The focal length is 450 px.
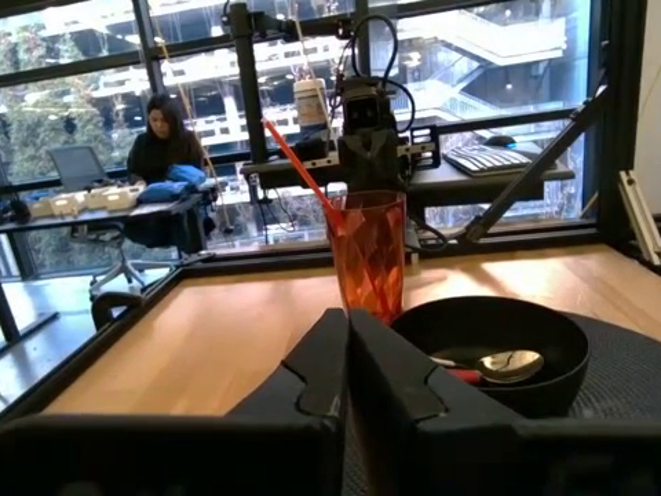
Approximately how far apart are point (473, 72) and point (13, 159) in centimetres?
359.9

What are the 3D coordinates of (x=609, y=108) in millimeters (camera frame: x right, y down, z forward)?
(393, -197, 649)

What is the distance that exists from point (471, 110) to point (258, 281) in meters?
2.865

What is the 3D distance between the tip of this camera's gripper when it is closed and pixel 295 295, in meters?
0.575

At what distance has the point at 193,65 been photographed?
10.583ft

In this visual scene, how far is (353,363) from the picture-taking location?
0.292ft

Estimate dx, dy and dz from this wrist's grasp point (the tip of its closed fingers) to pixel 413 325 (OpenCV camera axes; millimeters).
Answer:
(76, 55, 327)

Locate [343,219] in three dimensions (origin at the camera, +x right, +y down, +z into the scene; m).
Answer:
(0.013, -0.029, 0.464)

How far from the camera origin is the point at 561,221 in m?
0.786

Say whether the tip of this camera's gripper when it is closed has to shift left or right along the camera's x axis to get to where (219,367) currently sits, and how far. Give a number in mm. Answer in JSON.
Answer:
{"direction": "left", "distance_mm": 131}

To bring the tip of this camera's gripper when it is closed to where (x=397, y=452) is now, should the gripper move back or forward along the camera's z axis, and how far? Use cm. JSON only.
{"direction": "back", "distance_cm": 4.3}

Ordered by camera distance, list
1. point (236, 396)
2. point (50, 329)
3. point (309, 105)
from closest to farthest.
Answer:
point (236, 396) < point (309, 105) < point (50, 329)

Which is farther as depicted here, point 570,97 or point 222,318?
point 570,97

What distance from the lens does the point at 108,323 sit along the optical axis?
62.0 cm

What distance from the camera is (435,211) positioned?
40.08 inches

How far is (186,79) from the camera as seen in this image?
325.3 cm

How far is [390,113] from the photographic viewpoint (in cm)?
59.6

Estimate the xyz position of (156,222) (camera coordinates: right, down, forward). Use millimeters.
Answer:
(-970, -141, 2422)

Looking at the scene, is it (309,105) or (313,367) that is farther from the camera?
(309,105)

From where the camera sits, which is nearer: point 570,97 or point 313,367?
point 313,367

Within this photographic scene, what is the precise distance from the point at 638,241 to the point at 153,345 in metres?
0.678

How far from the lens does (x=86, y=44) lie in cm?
319.3

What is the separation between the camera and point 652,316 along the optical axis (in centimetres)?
48.8

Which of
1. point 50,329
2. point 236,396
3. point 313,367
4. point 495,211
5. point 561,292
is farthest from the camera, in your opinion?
point 50,329

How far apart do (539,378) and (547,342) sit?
35 mm

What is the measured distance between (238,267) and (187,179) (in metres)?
1.709

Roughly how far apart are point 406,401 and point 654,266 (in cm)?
67.4
